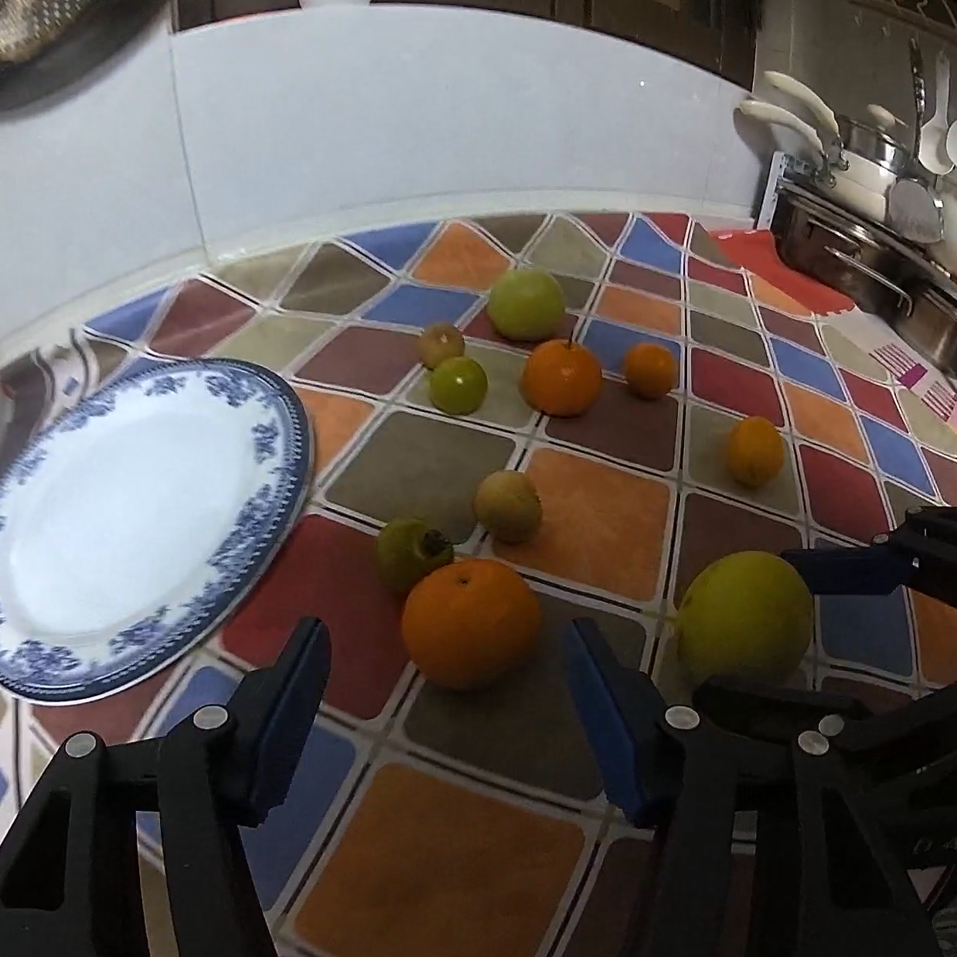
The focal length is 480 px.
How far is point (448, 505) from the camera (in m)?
0.202
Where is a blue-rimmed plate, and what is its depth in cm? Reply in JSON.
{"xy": [134, 521], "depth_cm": 19.3}
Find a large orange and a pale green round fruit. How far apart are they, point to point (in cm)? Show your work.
Large orange: at (470, 626), depth ≈ 13.1 cm
Pale green round fruit: at (526, 308), depth ≈ 27.1 cm
Offset across the image ≈ 16.0 cm
Depth offset = 27.1 - 13.1 = 14.0 cm
Straight-line distance = √(offset across the image² + depth offset²) = √(16.0² + 14.0²) = 21.3 cm
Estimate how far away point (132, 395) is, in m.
0.252
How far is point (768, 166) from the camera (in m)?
0.451
